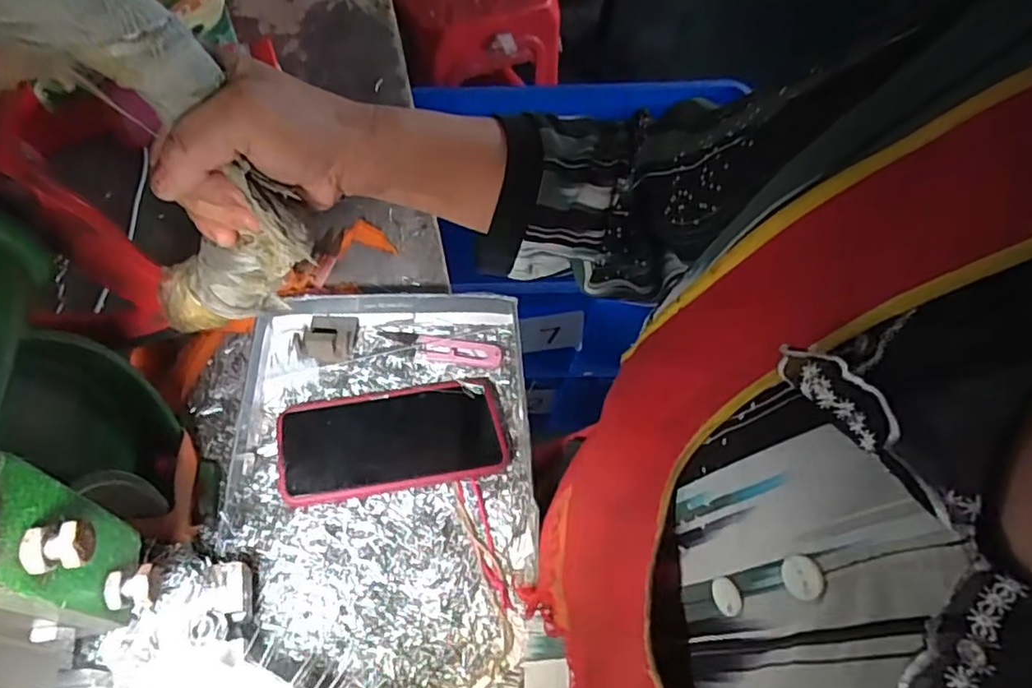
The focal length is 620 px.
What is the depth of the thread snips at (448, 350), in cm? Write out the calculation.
Endpoints: (381, 335), (502, 351)
Real span: about 10.0 cm
Span in the image = sqrt((502 - 381)^2 + (351 - 335)^2) = 122 px
Depth = focal length * real span / span in the image = 620 * 10.0 / 122 = 50.8 cm
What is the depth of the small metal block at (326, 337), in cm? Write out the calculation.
Endpoints: (301, 340), (356, 340)
Real span: about 4.5 cm
Span in the image = 356 - 301 = 55 px
Depth = focal length * real span / span in the image = 620 * 4.5 / 55 = 50.7 cm
